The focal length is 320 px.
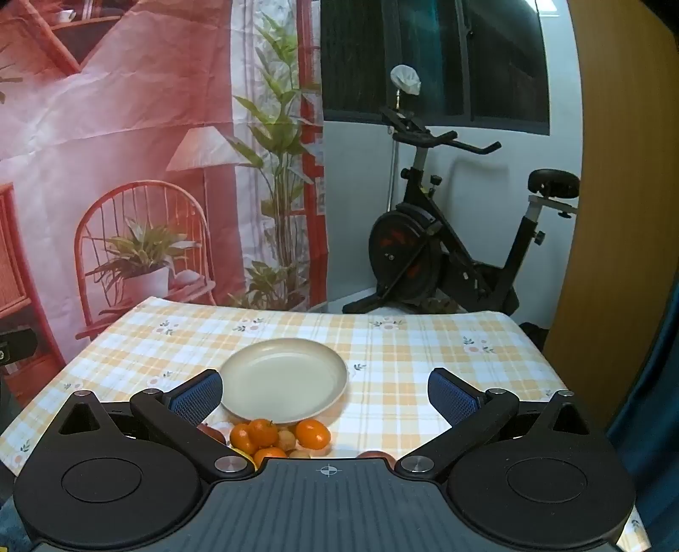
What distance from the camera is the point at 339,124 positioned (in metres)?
1.47

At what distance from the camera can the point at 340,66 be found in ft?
4.85

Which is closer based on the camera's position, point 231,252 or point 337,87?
point 231,252

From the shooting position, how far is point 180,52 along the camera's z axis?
1.995 feet

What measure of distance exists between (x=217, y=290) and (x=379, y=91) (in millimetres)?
1559

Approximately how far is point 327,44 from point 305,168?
3.309 feet

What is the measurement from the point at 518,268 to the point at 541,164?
499 millimetres

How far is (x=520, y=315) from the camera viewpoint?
51.84 inches

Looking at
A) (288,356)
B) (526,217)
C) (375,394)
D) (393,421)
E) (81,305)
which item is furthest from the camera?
(526,217)

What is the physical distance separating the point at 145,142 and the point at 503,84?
1562 mm

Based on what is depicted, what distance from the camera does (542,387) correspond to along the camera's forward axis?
1.339ft

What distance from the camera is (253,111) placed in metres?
0.85

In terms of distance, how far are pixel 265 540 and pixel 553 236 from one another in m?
1.48

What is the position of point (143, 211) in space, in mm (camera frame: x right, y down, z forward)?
(-477, -223, 714)

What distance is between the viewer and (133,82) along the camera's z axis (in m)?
0.56

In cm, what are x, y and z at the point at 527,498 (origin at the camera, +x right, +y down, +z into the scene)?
(3.6, 3.6, 3.9)

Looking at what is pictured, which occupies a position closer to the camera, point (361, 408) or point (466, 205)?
point (361, 408)

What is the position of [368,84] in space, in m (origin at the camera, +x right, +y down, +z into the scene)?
(0.263, -1.291, 1.606)

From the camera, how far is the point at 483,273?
3.685 feet

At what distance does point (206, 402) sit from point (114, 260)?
782 mm

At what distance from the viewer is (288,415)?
0.41 m

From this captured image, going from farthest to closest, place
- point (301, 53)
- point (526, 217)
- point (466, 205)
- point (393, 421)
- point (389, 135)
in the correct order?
point (389, 135) → point (466, 205) → point (526, 217) → point (301, 53) → point (393, 421)

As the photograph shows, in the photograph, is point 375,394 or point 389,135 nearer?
point 375,394
